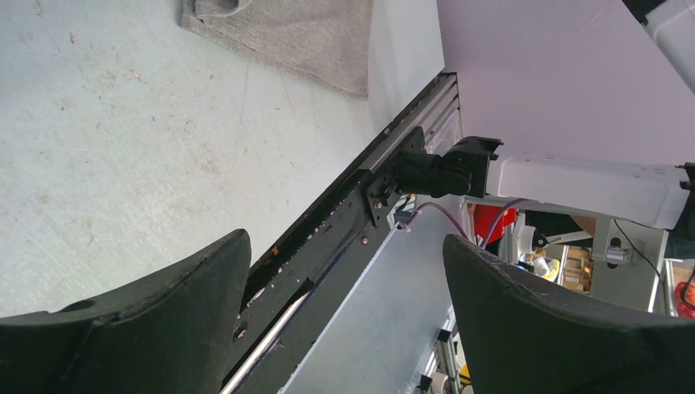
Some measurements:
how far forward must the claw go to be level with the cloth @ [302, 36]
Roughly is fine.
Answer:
11 inches.
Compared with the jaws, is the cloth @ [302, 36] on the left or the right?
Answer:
Left.
